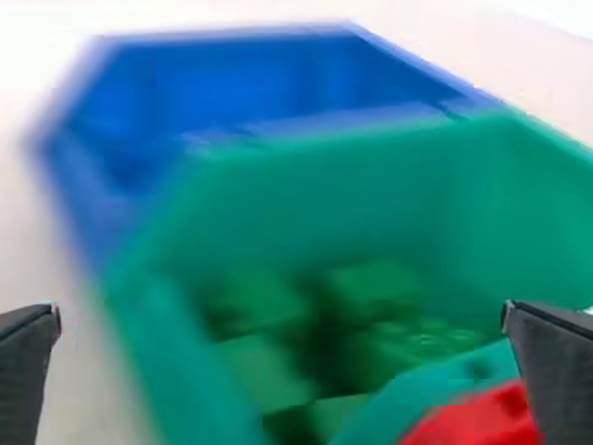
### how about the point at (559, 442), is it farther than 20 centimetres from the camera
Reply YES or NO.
NO

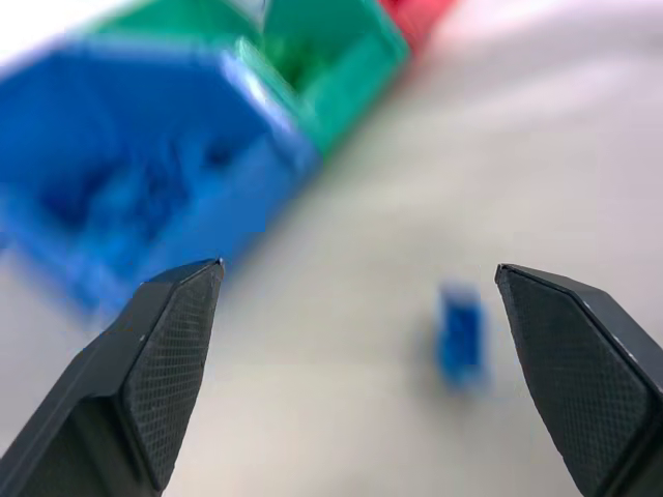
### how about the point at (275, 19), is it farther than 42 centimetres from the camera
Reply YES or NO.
NO

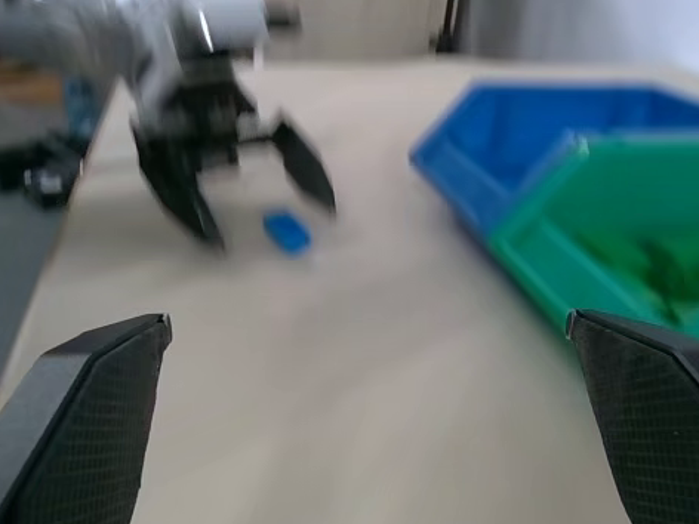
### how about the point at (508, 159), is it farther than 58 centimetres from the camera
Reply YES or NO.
NO

